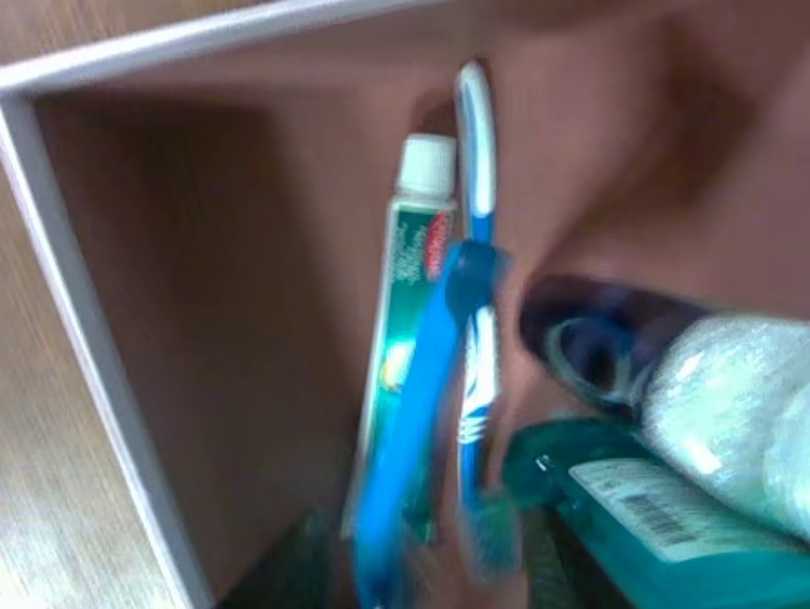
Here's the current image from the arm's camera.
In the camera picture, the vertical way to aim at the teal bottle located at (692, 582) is down.
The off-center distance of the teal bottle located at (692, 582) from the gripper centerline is 6.3 cm right.
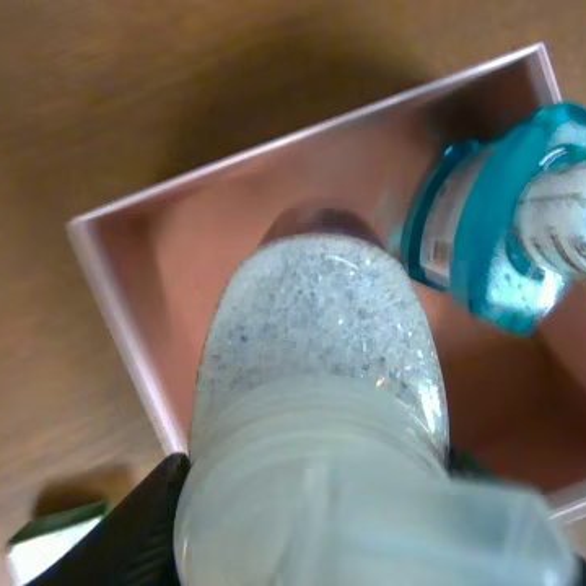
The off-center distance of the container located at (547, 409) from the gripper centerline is 13.1 cm right.
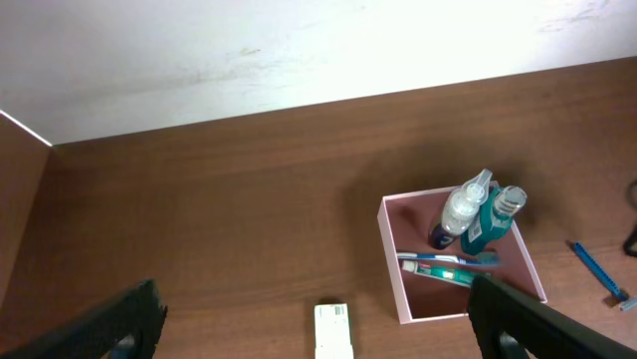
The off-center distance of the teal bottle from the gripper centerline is 24.4 cm right.
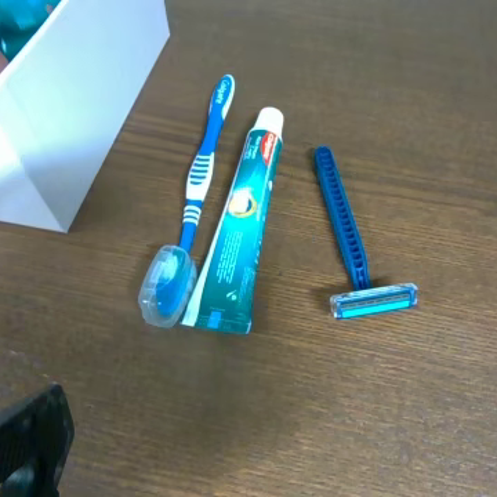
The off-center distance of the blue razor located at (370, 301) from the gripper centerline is 4.1 cm right.
